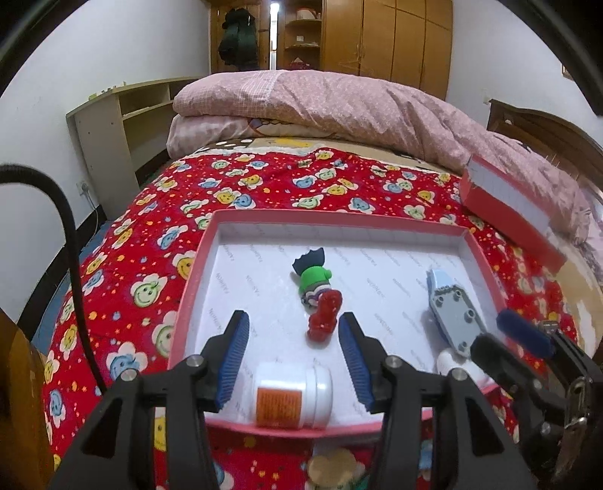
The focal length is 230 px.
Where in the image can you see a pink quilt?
(339,101)

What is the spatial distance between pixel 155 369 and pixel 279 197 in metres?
0.254

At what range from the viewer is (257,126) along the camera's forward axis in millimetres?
564

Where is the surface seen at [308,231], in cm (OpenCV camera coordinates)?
(1.6, -2.5, 22.0)

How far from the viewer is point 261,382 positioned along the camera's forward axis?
0.108 meters

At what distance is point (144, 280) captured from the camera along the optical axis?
18.9 cm

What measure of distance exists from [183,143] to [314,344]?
676 millimetres

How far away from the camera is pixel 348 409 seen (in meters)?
0.132

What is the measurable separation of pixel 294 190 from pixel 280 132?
353mm

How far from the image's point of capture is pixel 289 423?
0.100 m

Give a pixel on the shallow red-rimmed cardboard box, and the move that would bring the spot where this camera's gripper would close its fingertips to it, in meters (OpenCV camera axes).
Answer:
[196, 274], offset (-0.073, -0.022, 0.037)

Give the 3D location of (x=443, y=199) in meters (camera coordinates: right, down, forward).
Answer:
(0.276, -0.106, 0.346)

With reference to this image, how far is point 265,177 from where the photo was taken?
34.7cm

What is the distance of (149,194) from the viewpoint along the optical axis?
333mm

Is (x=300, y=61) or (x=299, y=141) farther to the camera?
(x=300, y=61)

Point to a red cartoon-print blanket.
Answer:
(263, 188)

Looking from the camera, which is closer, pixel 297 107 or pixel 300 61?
pixel 297 107

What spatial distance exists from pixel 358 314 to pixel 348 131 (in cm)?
54.9

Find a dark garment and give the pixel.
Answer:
(236, 34)

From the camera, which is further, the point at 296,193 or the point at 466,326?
the point at 296,193

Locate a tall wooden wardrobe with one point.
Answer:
[384, 38]

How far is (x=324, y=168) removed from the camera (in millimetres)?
378
